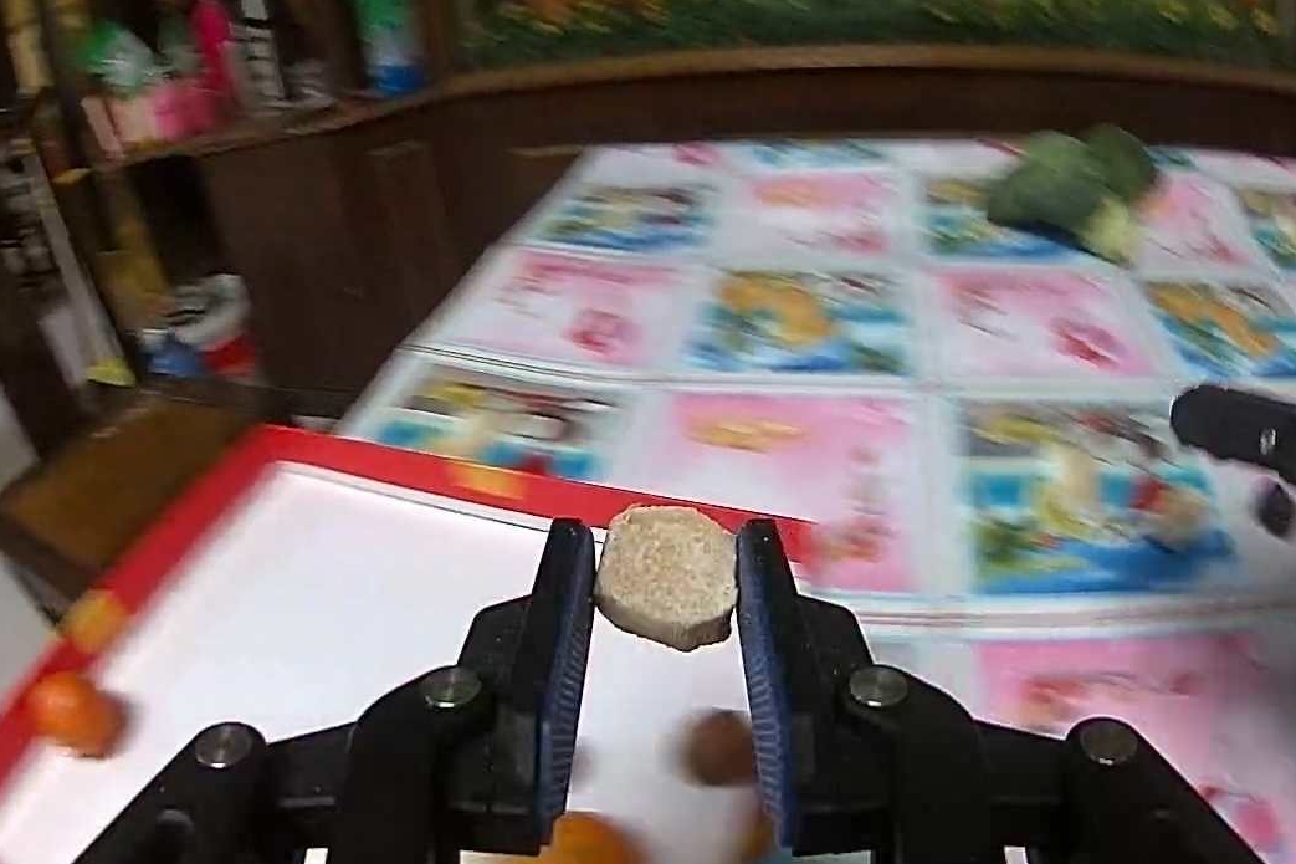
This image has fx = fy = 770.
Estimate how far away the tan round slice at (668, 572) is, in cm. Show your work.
Real span ≈ 2.1 cm
Edges: (658, 643), (678, 506)
Span in pixels = √((678 − 658)² + (643 − 506)²) = 138 px
Distance = focal length × real span ÷ span in pixels = 770 × 2.1 ÷ 138 = 11.7 cm
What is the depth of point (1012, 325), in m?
0.415
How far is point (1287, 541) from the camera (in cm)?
24.2
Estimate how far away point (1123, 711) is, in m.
0.202
